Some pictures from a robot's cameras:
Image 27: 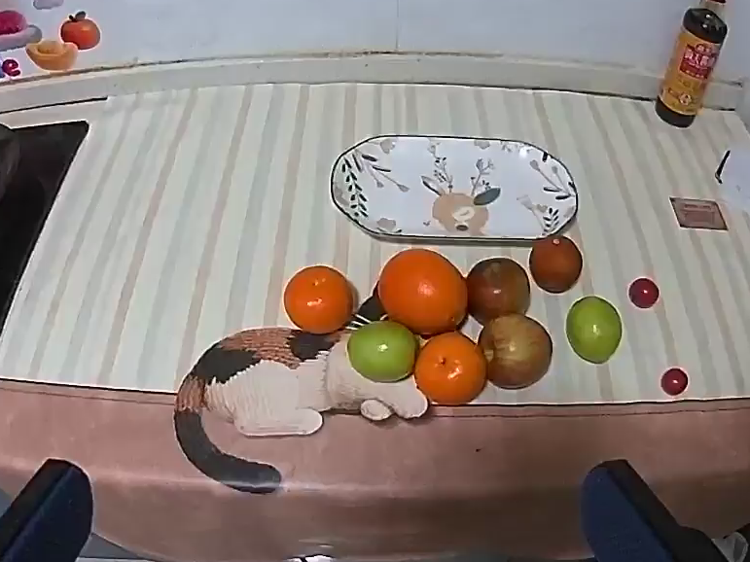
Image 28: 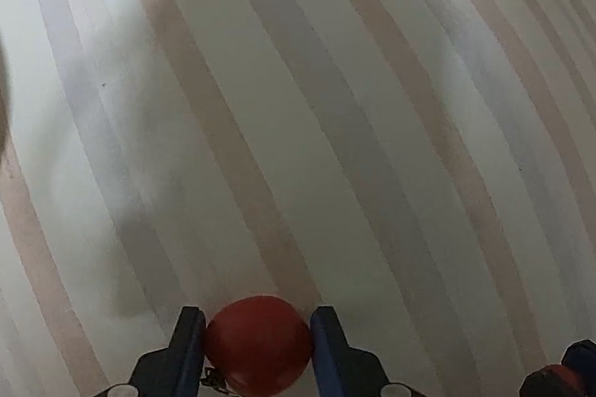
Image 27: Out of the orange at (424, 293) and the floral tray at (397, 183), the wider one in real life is the floral tray.
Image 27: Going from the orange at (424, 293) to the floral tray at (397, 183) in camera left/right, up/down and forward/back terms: 1 centimetre to the left, 12 centimetres up and 15 centimetres forward.
